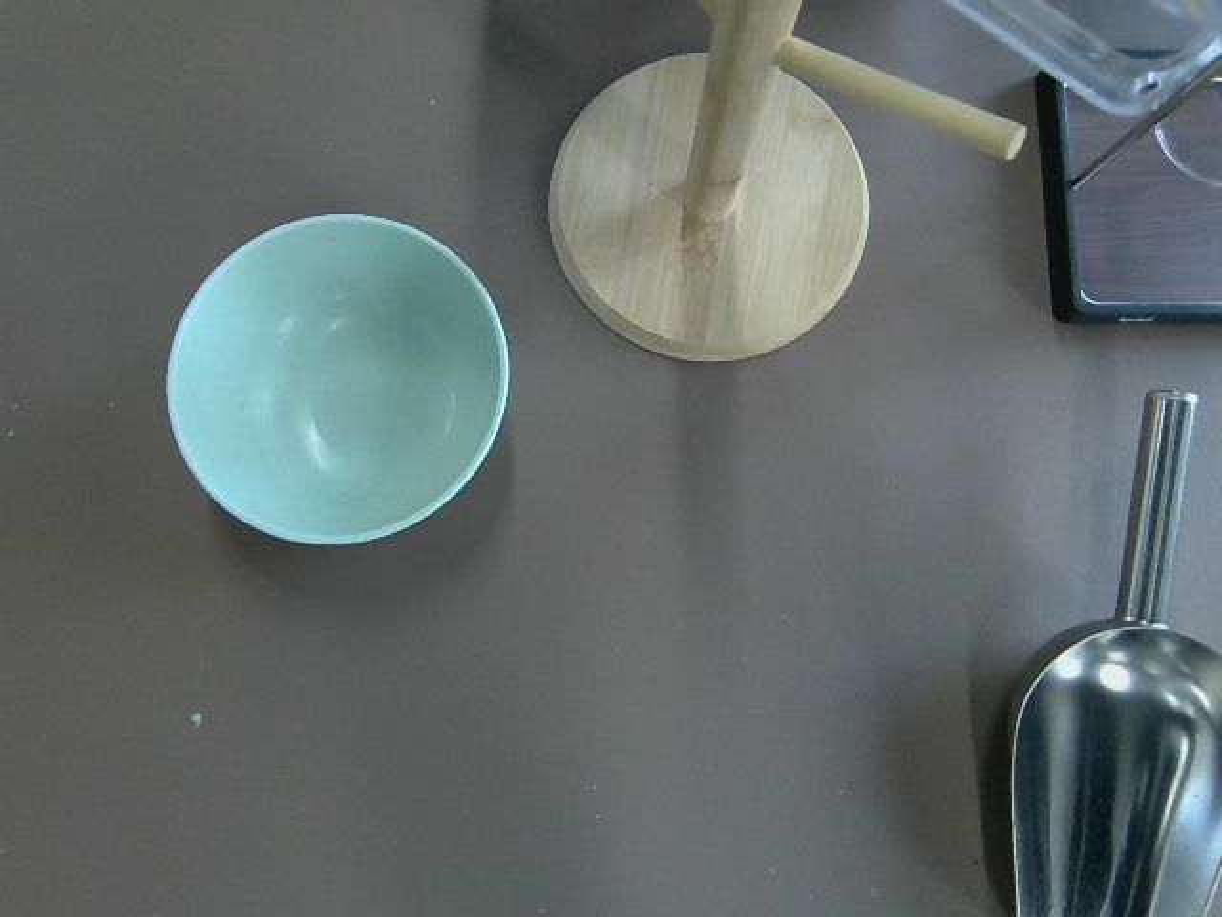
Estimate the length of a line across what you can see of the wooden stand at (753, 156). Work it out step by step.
Physical size ≈ 13.4 cm
Edge pixels: (669, 59), (852, 272)
Size in pixels = √((852 - 669)² + (272 - 59)²) = 281 px
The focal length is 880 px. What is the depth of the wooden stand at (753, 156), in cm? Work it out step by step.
Distance from the camera = focal length · physical size / size in pixels = 880 · 13.4 / 281 = 42.0 cm
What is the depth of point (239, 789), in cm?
37.9
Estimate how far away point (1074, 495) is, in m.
0.40
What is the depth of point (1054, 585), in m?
0.40
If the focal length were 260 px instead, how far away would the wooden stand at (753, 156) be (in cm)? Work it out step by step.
Distance from the camera = focal length · physical size / size in pixels = 260 · 13.4 / 281 = 12.4 cm
